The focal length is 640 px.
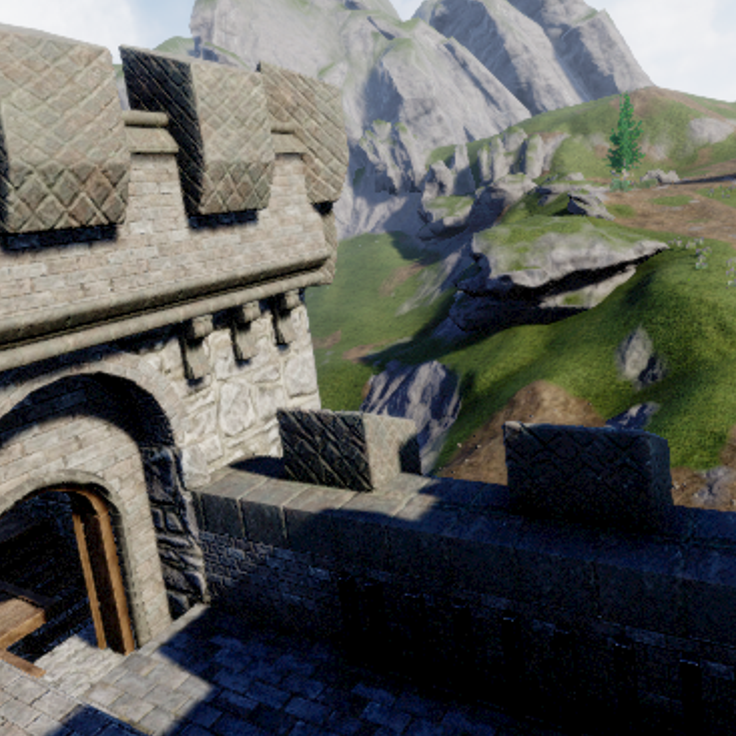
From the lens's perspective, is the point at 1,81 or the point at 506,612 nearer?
the point at 1,81

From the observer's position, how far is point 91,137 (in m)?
6.10

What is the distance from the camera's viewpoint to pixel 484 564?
6.58m

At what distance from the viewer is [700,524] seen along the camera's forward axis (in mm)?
6385

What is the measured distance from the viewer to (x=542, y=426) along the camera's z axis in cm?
658

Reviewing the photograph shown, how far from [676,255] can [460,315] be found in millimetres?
16617

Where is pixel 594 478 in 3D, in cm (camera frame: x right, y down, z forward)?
(215, 102, 644)

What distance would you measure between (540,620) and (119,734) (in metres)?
3.85

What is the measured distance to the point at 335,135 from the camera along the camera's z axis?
10.00 metres

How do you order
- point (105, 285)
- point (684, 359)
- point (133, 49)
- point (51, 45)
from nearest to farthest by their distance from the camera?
point (51, 45) < point (105, 285) < point (133, 49) < point (684, 359)

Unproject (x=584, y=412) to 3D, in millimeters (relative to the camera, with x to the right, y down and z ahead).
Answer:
(12262, 2327, 38056)

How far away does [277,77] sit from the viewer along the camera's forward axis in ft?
31.5

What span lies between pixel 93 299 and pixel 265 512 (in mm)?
3255

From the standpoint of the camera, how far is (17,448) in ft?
24.1

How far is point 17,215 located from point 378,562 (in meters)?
5.12

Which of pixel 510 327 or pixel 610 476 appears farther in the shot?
pixel 510 327

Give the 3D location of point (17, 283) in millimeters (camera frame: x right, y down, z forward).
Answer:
(-3461, -839, 6047)

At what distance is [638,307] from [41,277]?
1585 inches

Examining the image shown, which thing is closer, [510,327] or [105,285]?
[105,285]

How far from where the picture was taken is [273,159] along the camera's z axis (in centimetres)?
855

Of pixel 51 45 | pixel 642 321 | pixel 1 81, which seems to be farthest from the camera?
pixel 642 321

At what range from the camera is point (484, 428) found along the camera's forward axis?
40.5 meters

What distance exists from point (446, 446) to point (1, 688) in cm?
3680
